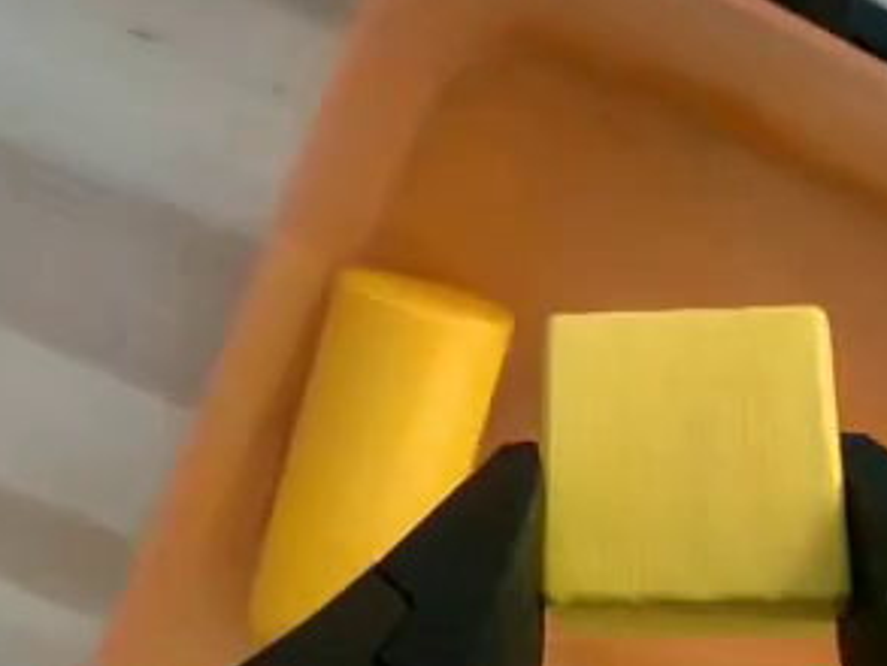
Compared to 7 centimeters, is the yellow block seen at column 694, row 494 wider?
A. No
B. Yes

A.

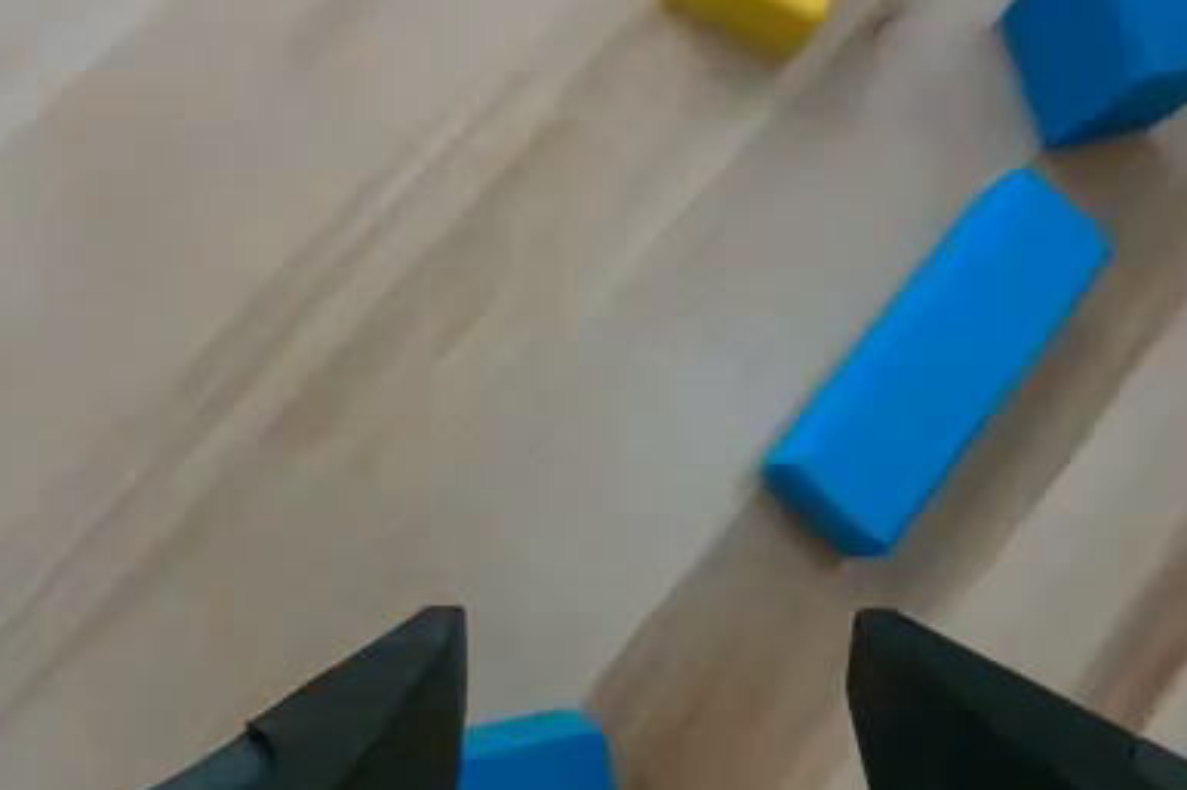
Compared to 1 centimeter, is the blue block seen at column 868, row 450 wider?
A. No
B. Yes

B.

